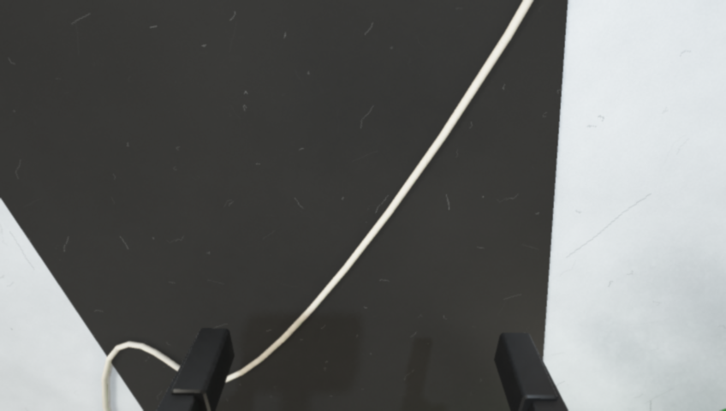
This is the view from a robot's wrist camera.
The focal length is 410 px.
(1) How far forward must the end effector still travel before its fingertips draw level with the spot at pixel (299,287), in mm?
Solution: 82 millimeters.
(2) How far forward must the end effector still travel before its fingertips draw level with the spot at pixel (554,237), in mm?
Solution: 81 millimeters.
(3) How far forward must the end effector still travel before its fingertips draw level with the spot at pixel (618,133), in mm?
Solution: 81 millimeters.
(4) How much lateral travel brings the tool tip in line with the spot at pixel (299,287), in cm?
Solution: Left by 3.5 centimeters.
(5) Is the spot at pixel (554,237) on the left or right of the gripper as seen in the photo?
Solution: Right.
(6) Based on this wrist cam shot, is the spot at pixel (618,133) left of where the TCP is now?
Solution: No.
